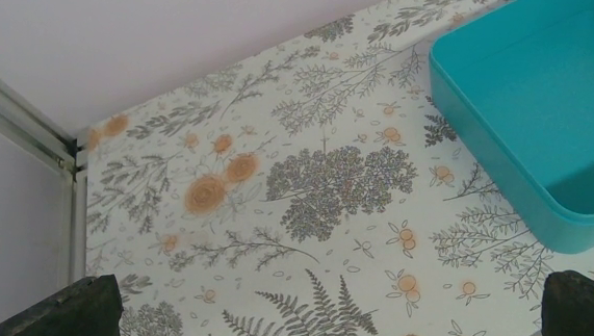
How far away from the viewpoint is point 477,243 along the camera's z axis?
1.069 feet

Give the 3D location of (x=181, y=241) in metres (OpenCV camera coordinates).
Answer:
(-0.100, 0.064, 0.404)

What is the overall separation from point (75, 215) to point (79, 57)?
163 millimetres

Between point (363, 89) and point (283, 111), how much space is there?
8.1cm

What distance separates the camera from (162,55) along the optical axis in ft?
1.60

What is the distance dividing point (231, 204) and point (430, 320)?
192mm

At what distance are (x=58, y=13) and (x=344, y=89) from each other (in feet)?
0.91

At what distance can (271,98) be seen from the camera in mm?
458

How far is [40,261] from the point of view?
44.6cm

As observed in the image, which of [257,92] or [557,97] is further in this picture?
[257,92]

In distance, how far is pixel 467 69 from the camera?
1.304ft

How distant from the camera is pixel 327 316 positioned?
1.093ft

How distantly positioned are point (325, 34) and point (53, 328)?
0.45 meters

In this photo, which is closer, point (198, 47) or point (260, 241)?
point (260, 241)

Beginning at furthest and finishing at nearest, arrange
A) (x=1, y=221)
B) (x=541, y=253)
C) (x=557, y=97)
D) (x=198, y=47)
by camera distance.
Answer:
(x=198, y=47)
(x=1, y=221)
(x=557, y=97)
(x=541, y=253)

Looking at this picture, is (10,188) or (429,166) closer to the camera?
(429,166)

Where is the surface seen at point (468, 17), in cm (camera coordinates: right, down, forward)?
(17.4, -15.2, 43.6)

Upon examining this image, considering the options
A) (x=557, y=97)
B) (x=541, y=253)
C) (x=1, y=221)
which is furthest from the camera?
(x=1, y=221)

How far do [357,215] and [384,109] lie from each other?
0.11 meters

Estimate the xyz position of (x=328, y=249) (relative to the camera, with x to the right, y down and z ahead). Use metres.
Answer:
(0.026, 0.063, 0.359)

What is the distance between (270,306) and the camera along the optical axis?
35.0 cm

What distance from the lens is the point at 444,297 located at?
31.5 centimetres

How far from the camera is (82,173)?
50.0cm
